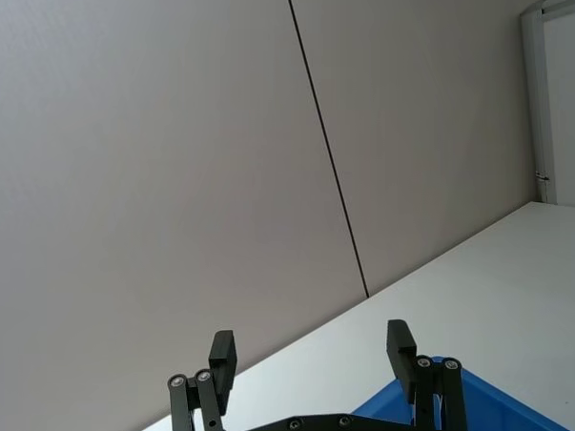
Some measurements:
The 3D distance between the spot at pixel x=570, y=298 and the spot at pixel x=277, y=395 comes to 39.0 centimetres.
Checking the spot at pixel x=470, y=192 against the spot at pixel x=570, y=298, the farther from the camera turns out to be the spot at pixel x=470, y=192.
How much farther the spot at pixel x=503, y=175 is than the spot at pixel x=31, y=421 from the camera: 27.8 centimetres.
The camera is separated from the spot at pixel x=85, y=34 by 39.7 centimetres.
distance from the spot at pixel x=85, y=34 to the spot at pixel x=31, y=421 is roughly 43.6 centimetres
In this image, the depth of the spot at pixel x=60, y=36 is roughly 38.8 centimetres.
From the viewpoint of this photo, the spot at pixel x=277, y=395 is 46.3 centimetres away.
